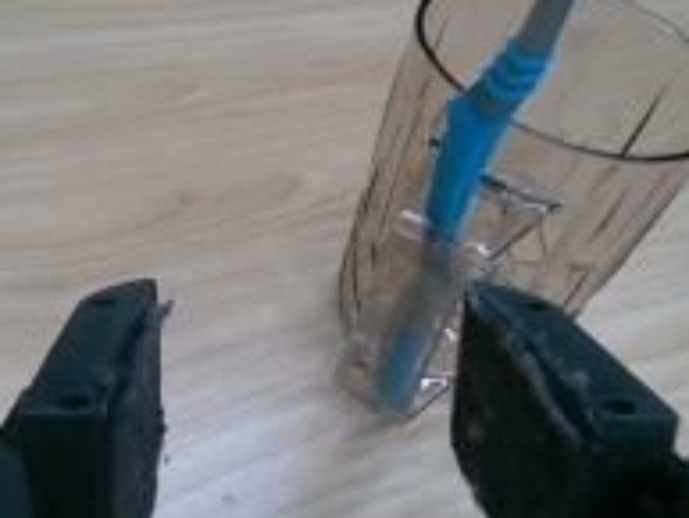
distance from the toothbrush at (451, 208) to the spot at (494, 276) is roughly 0.034 metres
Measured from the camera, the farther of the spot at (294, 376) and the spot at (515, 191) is the spot at (294, 376).
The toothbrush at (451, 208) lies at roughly 0.165 metres from the camera.
